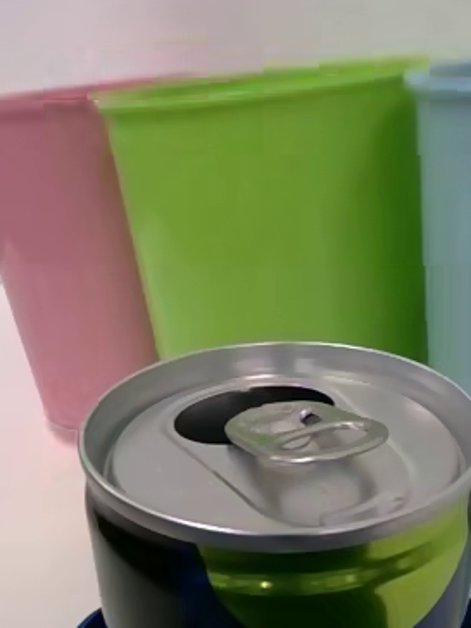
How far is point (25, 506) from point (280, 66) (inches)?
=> 12.8 in
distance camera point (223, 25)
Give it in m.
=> 0.467 m
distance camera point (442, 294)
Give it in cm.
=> 23.5 cm
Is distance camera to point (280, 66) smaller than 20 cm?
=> no
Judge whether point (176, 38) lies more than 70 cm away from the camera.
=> no
